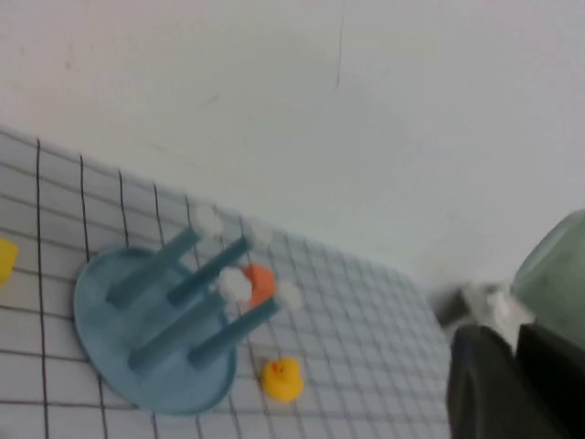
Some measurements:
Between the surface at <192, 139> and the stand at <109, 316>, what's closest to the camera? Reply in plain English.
From the camera's viewpoint, the closer of the surface at <192, 139> and the stand at <109, 316> is the stand at <109, 316>.
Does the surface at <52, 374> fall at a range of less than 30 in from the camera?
Yes
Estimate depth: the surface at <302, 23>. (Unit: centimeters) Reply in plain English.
The surface at <302, 23> is at a depth of 60.9 cm.
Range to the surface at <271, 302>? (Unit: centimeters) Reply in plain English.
Looking through the camera, the surface at <271, 302> is about 49.9 cm away.
